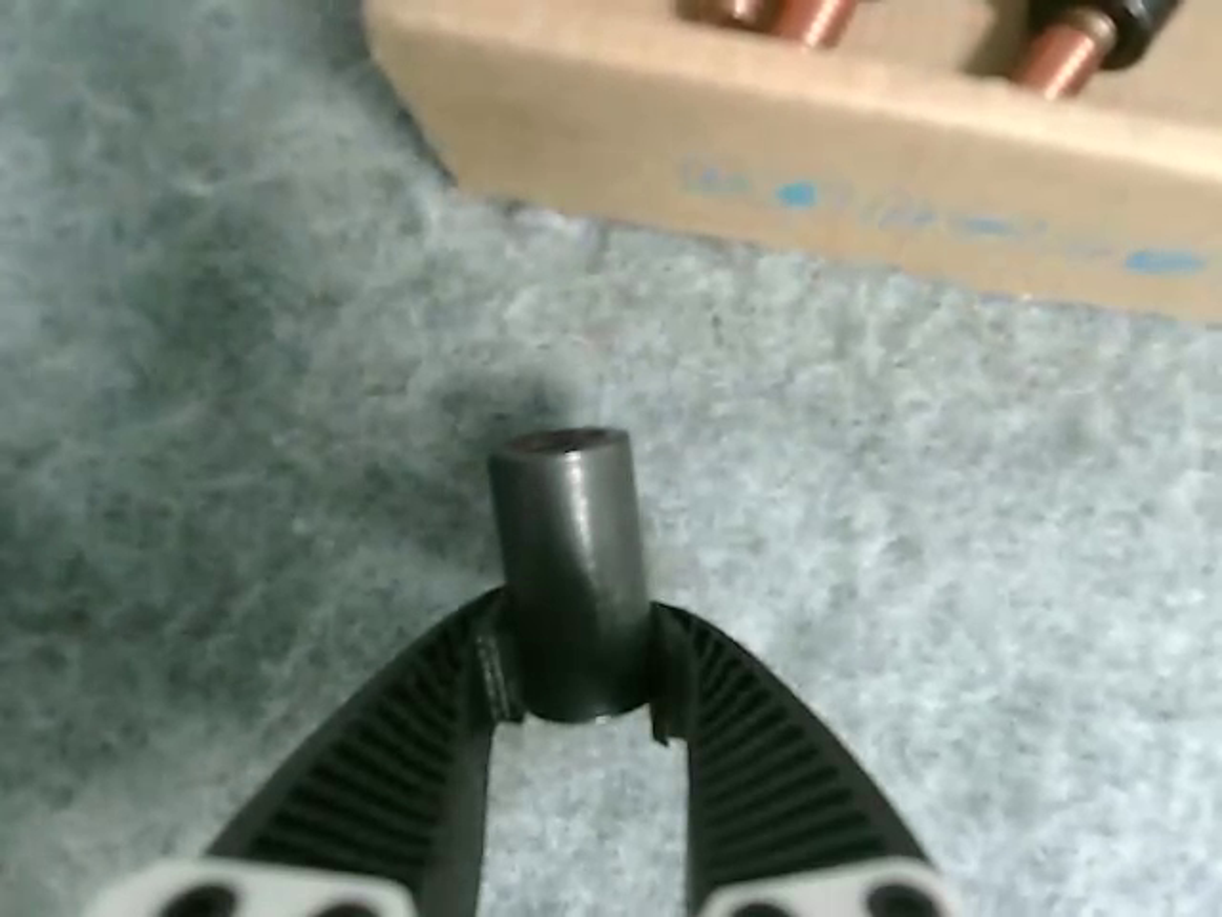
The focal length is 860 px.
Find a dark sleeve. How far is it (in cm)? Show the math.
Pixel: (566, 553)
Edge pixels: (506, 583), (644, 564)
Apparent size = √((644 - 506)² + (583 - 564)²) = 139 px
Physical size ≈ 1.8 cm
Depth = focal length × physical size / apparent size = 860 × 1.8 / 139 = 11.1 cm
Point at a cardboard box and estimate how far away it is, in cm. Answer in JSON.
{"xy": [858, 151], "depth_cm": 9.0}
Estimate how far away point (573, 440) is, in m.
0.109
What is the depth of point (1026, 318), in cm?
13.1
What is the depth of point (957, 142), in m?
0.084
